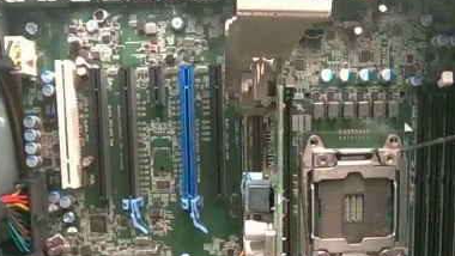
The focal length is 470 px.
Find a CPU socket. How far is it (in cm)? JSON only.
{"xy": [353, 220], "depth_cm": 33.5}
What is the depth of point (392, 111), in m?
0.32
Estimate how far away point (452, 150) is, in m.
0.33
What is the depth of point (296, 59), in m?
0.32
